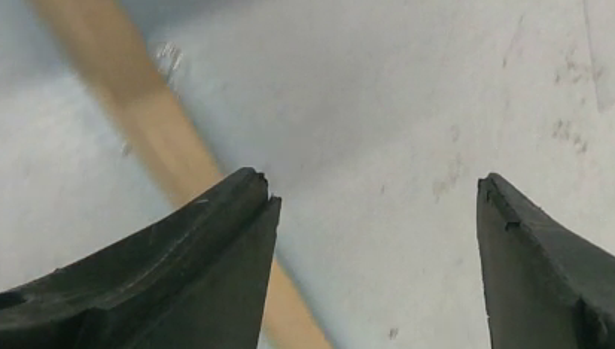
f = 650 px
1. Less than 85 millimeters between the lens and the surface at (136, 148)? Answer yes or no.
no
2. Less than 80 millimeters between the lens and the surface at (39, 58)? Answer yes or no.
no
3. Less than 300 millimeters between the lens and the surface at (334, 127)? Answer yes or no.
yes
